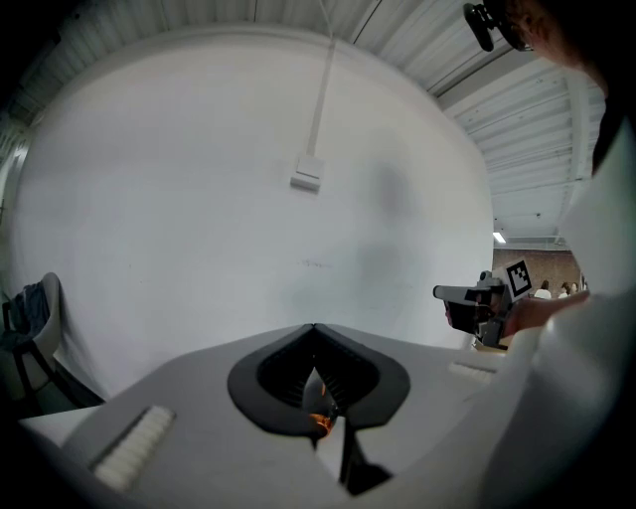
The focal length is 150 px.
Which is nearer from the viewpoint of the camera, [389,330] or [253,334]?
[253,334]

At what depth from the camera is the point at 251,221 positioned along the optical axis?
15.40 inches

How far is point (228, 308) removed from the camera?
37.8cm

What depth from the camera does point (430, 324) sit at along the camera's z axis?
26.13 inches

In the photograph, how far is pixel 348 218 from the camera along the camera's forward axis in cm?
47.9

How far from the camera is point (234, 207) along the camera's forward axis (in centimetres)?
37.4

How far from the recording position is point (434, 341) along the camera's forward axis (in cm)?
69.9

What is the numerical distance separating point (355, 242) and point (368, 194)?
0.183 metres

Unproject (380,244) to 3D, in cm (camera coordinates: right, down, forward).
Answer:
(22.6, -3.6, 52.3)

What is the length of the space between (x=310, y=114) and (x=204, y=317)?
0.755m

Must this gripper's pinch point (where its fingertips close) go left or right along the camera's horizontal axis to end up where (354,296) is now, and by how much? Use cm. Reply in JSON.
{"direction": "right", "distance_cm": 11.6}

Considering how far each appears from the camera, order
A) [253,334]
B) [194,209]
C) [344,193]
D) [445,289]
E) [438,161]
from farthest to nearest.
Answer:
[438,161]
[344,193]
[253,334]
[194,209]
[445,289]

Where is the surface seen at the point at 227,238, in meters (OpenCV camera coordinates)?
(-0.249, -0.044, 0.373)

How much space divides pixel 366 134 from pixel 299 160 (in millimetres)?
349

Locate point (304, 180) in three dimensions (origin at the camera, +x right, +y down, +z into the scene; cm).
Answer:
(-3.7, -20.3, 38.8)

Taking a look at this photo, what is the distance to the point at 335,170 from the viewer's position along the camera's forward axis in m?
0.460

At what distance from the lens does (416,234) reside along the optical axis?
1.926ft

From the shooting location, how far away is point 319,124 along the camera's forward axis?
436mm

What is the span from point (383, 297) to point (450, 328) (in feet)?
2.509

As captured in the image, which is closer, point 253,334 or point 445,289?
point 445,289

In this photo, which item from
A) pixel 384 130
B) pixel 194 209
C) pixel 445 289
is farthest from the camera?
pixel 384 130

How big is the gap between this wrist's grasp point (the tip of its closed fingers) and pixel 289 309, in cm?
35.4

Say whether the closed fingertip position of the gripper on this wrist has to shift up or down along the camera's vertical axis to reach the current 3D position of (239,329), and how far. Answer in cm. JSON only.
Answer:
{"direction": "down", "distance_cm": 17.1}

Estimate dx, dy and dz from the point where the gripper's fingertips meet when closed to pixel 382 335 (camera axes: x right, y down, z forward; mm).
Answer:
(257, 286, 440)

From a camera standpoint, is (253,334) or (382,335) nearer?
(253,334)

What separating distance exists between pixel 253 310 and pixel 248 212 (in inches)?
11.07

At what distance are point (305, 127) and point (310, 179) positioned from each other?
22.7cm
